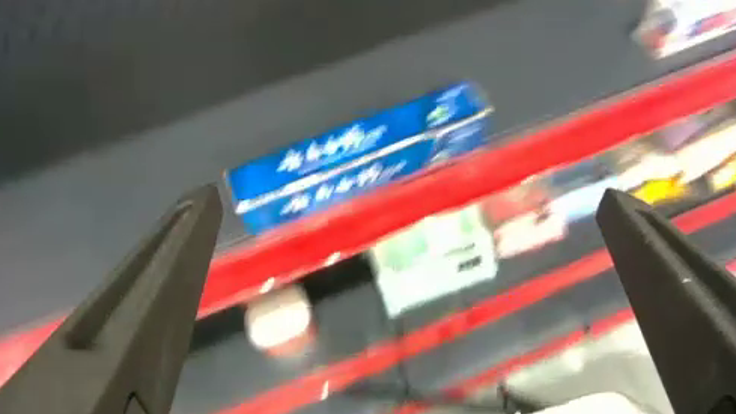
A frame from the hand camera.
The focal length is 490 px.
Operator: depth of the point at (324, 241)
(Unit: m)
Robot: It's 0.364 meters away.
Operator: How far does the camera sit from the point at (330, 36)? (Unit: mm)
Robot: It's 464 millimeters away.
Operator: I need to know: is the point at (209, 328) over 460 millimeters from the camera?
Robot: Yep.
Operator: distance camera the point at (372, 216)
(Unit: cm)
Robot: I'd estimate 36.7 centimeters.
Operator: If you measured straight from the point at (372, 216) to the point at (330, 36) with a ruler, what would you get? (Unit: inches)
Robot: 7.6 inches
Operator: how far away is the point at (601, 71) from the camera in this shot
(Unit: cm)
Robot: Around 40.9 centimeters.
